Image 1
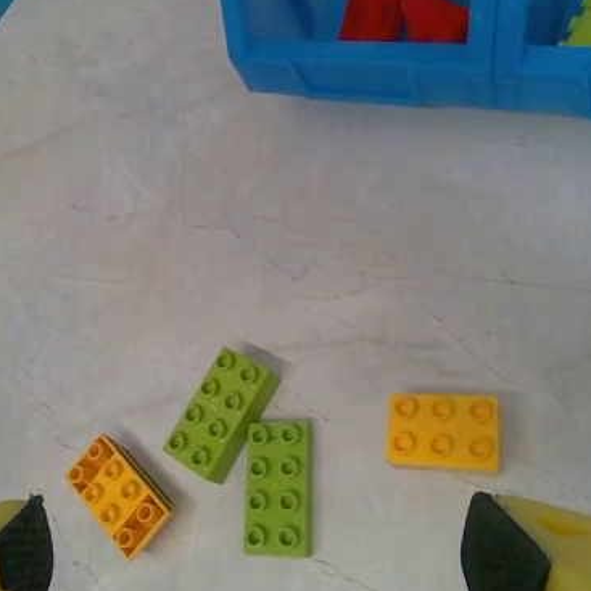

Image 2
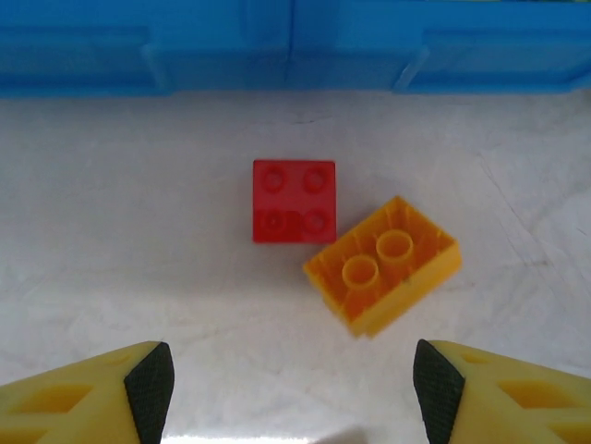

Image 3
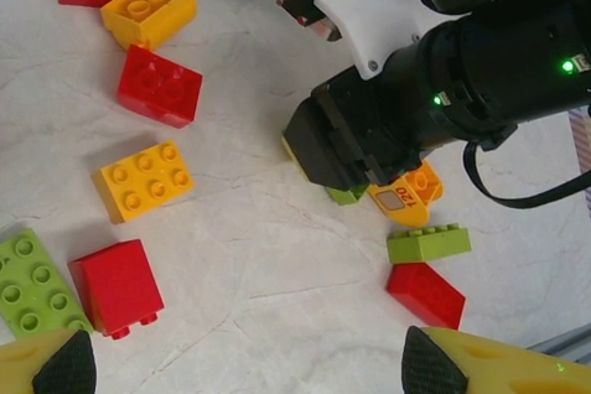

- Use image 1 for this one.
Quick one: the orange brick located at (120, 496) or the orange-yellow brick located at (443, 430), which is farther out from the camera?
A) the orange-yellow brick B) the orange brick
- B
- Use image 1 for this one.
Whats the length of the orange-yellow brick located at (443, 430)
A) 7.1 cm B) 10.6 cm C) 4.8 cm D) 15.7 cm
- C
